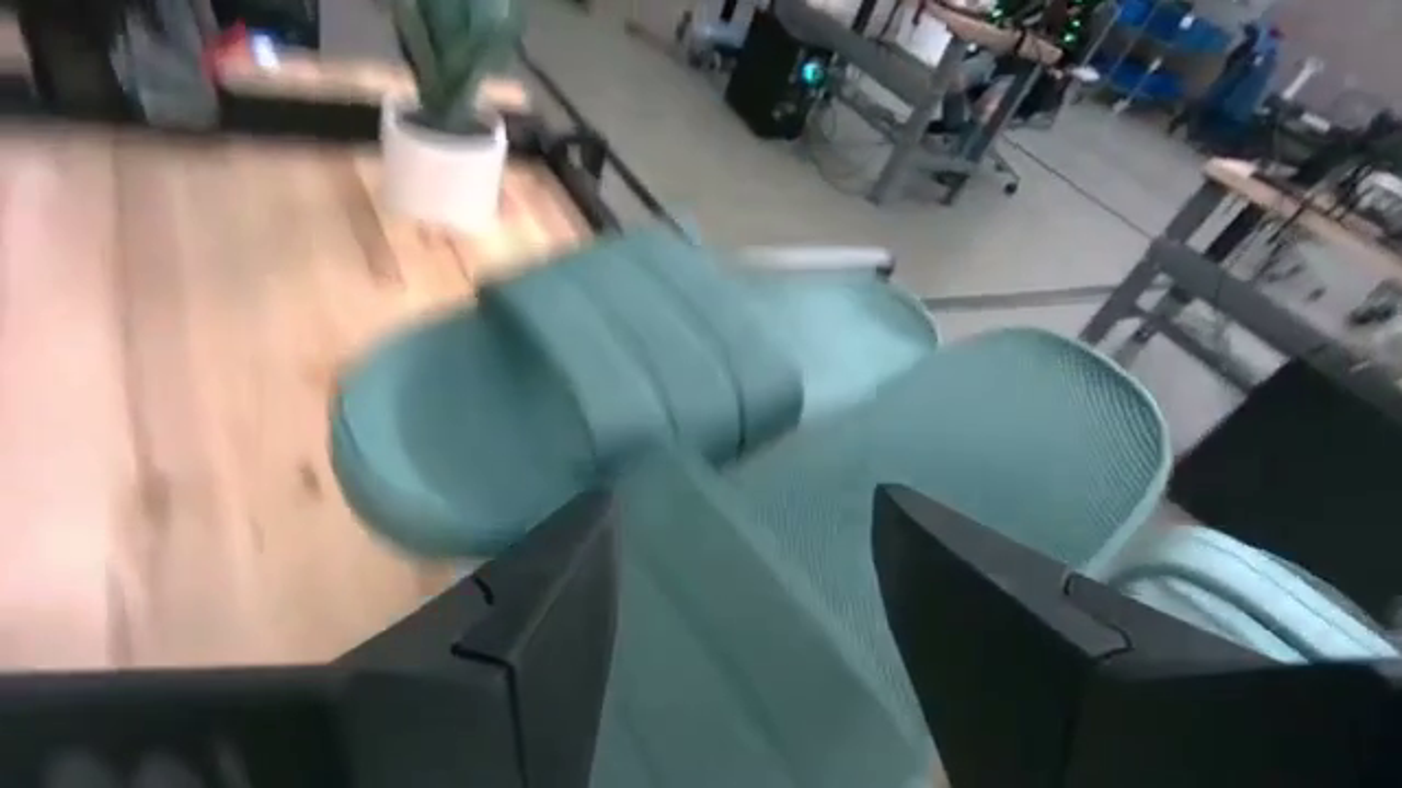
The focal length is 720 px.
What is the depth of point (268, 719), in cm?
3.6
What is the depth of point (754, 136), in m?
3.51
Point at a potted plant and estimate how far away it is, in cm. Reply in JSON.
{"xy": [461, 33], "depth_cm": 50.6}
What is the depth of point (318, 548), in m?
0.35
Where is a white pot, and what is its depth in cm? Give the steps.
Location: (445, 167)
Opposite edges: (385, 156), (501, 177)
Span in the image = sqrt((501 - 385)^2 + (177 - 156)^2) = 118 px
Real span: about 8.9 cm
Distance from the camera = focal length * real span / span in the image = 720 * 8.9 / 118 = 54.3 cm
